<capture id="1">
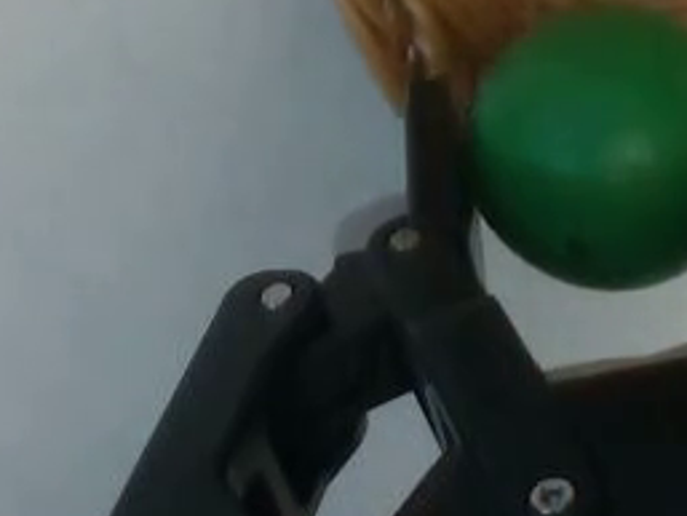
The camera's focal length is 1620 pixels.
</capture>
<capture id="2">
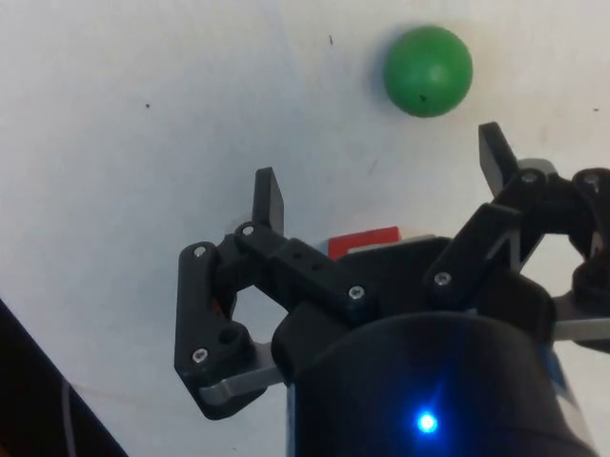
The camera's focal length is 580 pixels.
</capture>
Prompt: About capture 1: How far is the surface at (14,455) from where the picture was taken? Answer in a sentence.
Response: I'd say 44.8 centimetres.

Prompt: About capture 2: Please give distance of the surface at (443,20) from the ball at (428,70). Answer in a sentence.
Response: They're about 4.1 centimetres apart.

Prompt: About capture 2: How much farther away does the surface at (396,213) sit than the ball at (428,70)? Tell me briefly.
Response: Around 11.1 centimetres deeper.

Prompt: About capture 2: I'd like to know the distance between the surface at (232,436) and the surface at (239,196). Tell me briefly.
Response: About 31.8 centimetres.

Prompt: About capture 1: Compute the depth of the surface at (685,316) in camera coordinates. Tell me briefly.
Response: Roughly 39.1 centimetres from the viewpoint.

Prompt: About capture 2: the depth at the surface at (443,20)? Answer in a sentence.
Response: It's 29.6 centimetres away.

